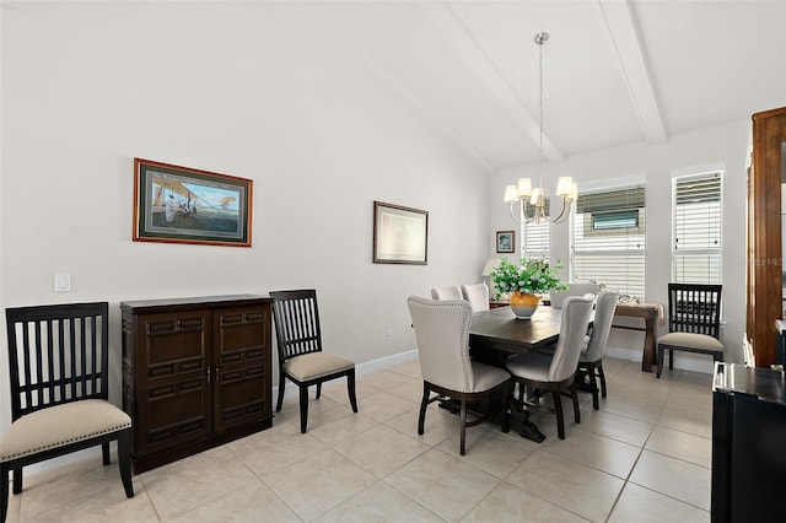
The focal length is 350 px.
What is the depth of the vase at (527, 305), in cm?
326.0
